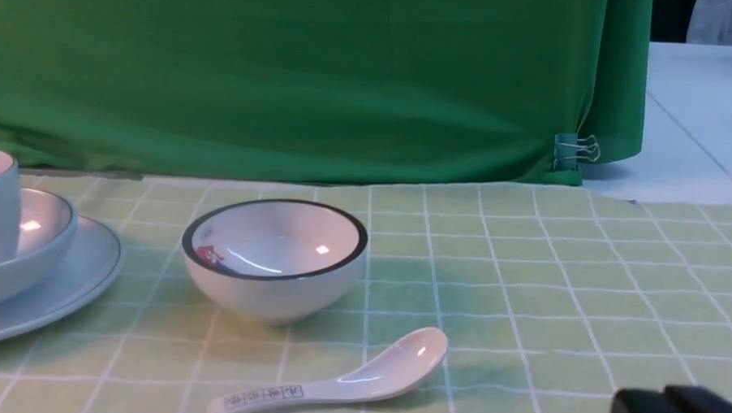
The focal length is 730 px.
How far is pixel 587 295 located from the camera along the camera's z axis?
49.9 cm

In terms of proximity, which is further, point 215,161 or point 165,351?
point 215,161

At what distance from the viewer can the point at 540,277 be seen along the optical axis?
0.52 m

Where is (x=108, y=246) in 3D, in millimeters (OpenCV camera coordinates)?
(-179, 28, 521)

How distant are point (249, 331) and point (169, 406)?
0.256 ft

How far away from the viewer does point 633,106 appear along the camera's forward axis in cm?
68.3

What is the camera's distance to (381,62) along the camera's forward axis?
651 mm

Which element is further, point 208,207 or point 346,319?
point 208,207

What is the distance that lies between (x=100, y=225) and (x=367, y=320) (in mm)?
219

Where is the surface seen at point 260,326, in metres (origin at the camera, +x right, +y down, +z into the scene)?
(-0.067, 0.076, 0.463)

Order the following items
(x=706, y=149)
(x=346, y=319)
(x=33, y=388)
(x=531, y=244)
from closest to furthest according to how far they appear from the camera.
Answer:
(x=33, y=388), (x=346, y=319), (x=531, y=244), (x=706, y=149)

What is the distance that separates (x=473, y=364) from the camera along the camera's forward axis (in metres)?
0.43

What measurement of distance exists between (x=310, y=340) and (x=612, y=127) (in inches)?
15.48

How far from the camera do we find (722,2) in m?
2.50

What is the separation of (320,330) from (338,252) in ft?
0.17

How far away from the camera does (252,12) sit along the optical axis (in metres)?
0.64

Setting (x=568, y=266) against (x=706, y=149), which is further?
(x=706, y=149)

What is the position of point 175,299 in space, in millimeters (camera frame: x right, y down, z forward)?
(-126, 62, 492)

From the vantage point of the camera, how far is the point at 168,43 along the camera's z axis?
2.130ft

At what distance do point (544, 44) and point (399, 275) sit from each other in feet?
0.84

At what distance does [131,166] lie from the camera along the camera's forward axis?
0.69 metres

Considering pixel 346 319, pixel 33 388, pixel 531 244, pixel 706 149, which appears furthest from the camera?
pixel 706 149

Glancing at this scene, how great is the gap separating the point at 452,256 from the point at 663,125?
423 millimetres
